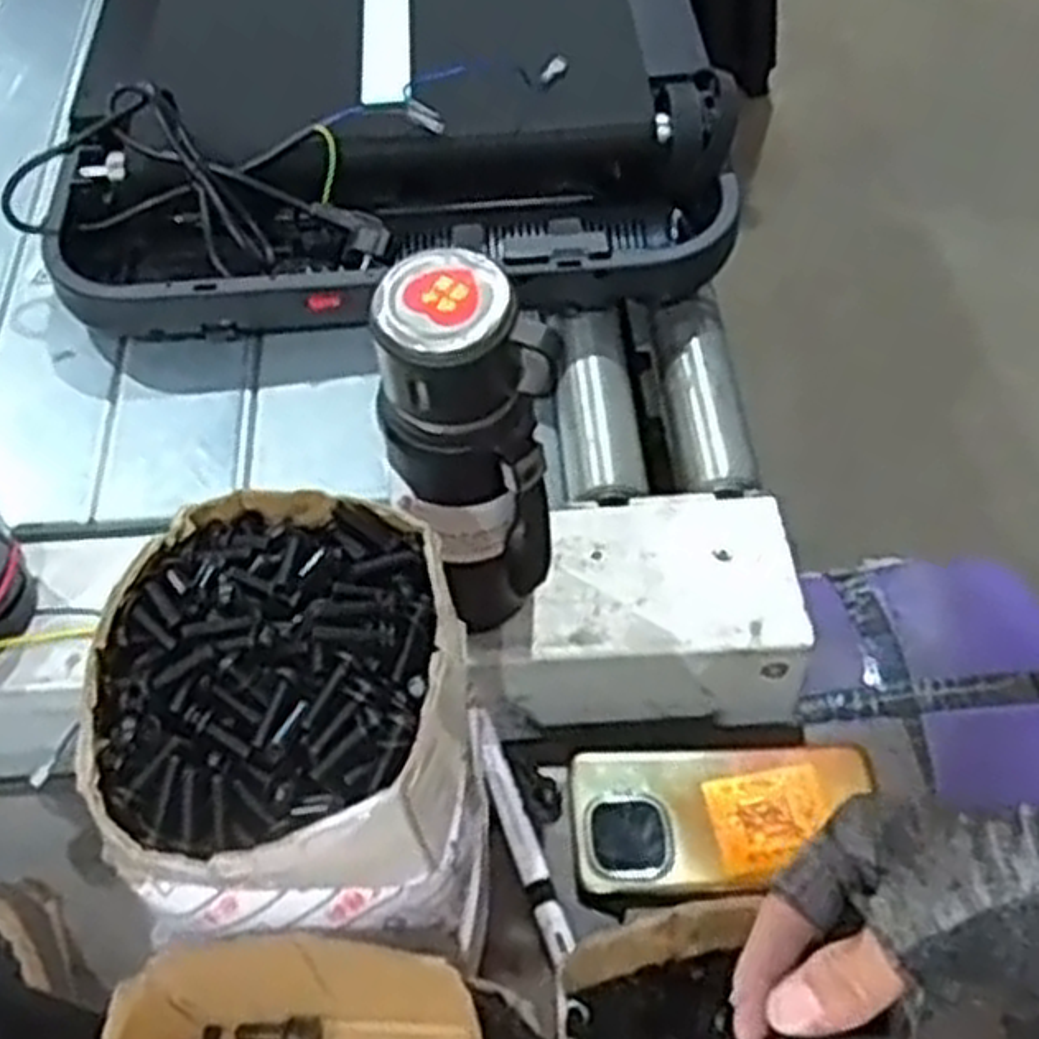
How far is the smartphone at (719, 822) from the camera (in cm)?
66.0
